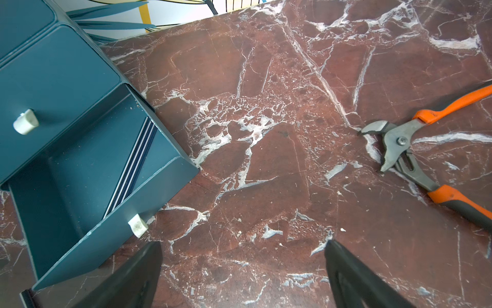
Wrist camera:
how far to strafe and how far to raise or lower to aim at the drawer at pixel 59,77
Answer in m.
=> 0.193 left, 0.072 up
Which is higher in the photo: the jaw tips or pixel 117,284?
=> the jaw tips
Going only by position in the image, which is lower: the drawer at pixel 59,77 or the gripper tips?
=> the gripper tips
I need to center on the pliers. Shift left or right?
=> right
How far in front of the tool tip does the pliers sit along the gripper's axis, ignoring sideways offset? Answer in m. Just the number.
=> 0.088
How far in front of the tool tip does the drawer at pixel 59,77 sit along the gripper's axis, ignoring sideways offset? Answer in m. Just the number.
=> 0.129
